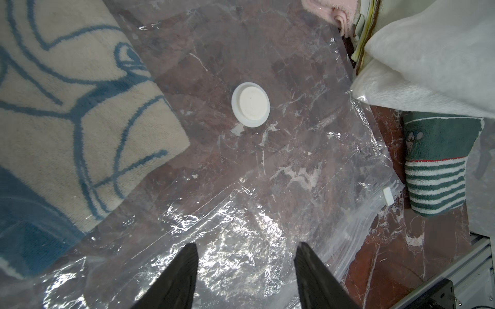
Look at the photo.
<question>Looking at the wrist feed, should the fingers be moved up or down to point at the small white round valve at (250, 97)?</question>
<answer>up</answer>
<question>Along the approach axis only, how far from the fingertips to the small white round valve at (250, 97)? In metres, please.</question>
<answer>about 0.157 meters</answer>
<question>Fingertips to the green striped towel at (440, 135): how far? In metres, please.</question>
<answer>about 0.414 meters</answer>
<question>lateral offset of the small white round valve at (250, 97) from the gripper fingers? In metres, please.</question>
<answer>0.005 meters right</answer>
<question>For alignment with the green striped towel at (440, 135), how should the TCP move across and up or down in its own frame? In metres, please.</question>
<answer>0.347 meters right and 0.025 meters down</answer>
